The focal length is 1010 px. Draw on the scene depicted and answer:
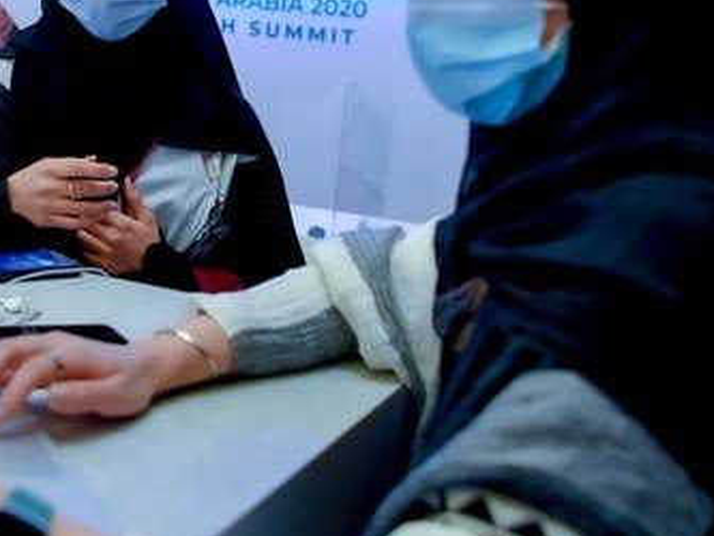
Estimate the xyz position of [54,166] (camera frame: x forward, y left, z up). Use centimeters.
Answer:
(156, 48, 16)

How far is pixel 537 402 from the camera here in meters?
0.62

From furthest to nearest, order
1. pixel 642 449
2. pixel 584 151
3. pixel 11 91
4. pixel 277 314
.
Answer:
pixel 11 91
pixel 277 314
pixel 584 151
pixel 642 449

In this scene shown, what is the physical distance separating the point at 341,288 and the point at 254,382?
0.14 m

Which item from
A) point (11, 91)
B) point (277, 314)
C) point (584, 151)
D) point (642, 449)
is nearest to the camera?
point (642, 449)

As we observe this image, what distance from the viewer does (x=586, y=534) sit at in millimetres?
579

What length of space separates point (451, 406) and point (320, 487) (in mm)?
146

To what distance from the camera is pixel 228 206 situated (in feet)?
5.70

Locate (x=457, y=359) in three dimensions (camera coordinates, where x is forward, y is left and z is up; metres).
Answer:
(0.81, -0.08, -0.07)

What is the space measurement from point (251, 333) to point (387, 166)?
155 centimetres

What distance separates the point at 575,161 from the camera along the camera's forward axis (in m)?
0.76

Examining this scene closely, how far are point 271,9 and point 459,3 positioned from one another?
183cm

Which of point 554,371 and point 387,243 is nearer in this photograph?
point 554,371

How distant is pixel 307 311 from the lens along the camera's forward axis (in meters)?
1.03

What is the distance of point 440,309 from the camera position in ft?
2.90

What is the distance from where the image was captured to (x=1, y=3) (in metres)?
2.88

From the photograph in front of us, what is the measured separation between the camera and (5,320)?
1034 mm

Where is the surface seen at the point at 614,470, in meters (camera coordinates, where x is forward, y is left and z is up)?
(0.60, -0.14, -0.11)

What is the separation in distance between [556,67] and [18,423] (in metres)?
0.52

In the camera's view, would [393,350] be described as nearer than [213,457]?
No

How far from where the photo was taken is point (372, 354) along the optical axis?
1.02 meters

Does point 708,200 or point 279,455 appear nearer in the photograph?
point 708,200

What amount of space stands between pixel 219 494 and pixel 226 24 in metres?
2.11
